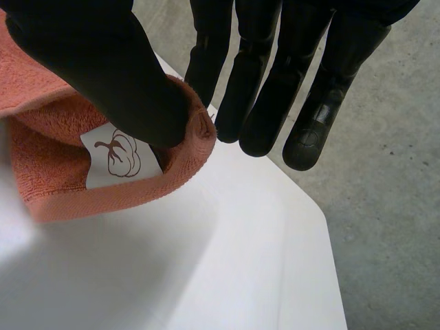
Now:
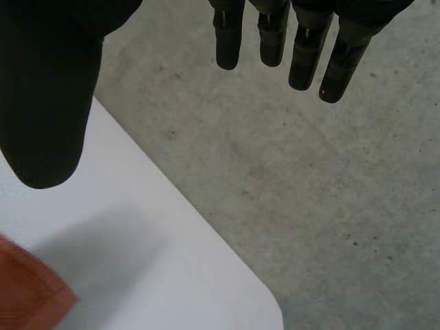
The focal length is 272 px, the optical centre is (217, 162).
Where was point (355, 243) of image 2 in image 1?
[391, 153]
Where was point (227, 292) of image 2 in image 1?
[278, 191]
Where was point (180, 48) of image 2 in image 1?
out of view
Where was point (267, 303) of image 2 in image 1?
[312, 207]
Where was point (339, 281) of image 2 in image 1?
[377, 188]
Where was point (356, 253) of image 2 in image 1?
[392, 161]
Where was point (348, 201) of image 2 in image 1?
[384, 114]
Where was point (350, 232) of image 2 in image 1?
[386, 143]
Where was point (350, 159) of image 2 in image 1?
[385, 74]
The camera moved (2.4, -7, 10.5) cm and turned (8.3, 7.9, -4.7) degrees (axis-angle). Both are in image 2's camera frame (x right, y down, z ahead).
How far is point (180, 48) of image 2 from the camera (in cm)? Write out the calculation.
Match in image 1: out of view, so can't triangulate
Estimated depth ≈ 56.0 cm
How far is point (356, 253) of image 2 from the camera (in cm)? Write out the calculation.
Match in image 1: (392, 161)
Lens distortion: small
With the camera's turn undone = (392, 161) rotated by (-8.3, -7.9, 4.7) degrees = (343, 211)
Disparity in y = 211 − 253 = -42 px
Pixels from centre = 211 − 162 = 49 px
Depth = (focal length × move down − pixels from centre × move ahead) / disparity = (272 × (-7) − 49 × 10.5) / (-42) = (-1904 − 514.5) / (-42) = -2418.5 / (-42) = 57.6 cm
